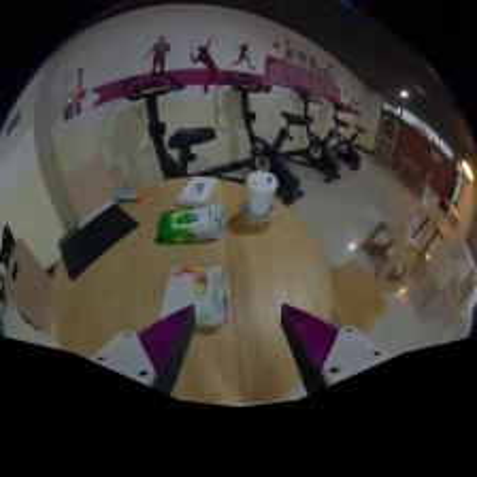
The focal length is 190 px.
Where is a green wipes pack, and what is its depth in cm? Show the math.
Pixel: (190, 224)
Edges: (159, 227), (223, 221)
Size in the image = √((223 - 159)² + (227 - 221)²) = 64 px
True size ≈ 19.3 cm
Distance from the camera = focal length × true size / size in the image = 190 × 19.3 / 64 = 57.3 cm
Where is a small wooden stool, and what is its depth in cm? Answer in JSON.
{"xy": [390, 284], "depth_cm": 123.2}
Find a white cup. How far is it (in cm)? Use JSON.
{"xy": [260, 186], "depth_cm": 49.5}
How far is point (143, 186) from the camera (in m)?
0.757
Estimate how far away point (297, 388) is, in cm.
82.0
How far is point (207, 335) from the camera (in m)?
0.347
